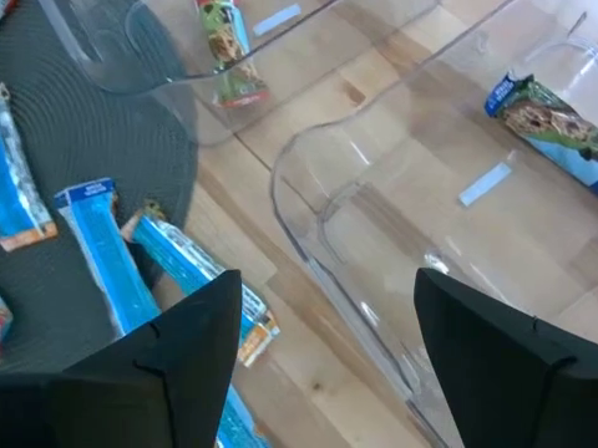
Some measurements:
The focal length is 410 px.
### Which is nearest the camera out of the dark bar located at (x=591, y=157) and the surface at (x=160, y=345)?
the surface at (x=160, y=345)

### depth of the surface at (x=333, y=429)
around 26.1 cm

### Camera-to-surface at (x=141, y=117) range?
around 31.6 cm

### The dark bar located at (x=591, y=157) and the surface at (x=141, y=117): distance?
around 31.2 cm

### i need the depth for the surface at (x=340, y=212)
around 28.3 cm

